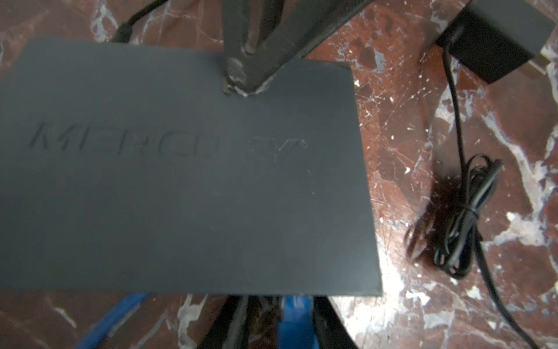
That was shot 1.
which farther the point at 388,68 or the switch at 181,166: the point at 388,68
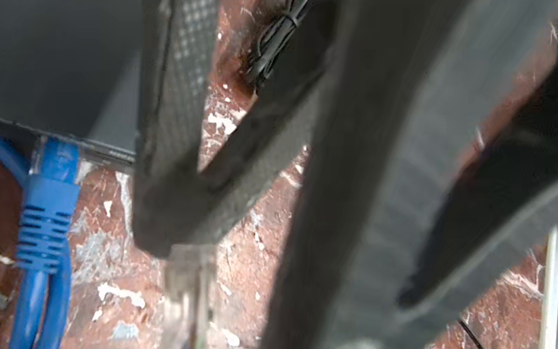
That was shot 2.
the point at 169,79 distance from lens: 6.8 centimeters
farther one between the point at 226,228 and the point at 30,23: the point at 30,23
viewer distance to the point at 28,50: 10.8 centimeters
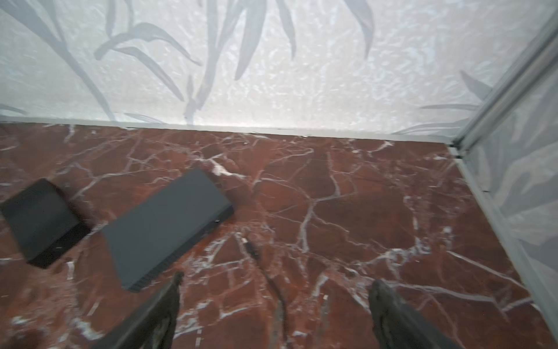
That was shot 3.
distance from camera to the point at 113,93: 44.6 centimeters
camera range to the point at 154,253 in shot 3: 25.9 centimeters
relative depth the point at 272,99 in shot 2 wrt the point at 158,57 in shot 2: 2.3 centimeters
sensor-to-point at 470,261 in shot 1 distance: 9.5 centimeters
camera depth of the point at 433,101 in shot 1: 13.3 centimeters
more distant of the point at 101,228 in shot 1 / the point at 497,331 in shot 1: the point at 497,331 in shot 1
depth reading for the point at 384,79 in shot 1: 13.5 centimeters
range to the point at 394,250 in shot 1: 10.8 centimeters
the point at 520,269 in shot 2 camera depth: 29.9 centimeters
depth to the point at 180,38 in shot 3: 34.9 centimeters
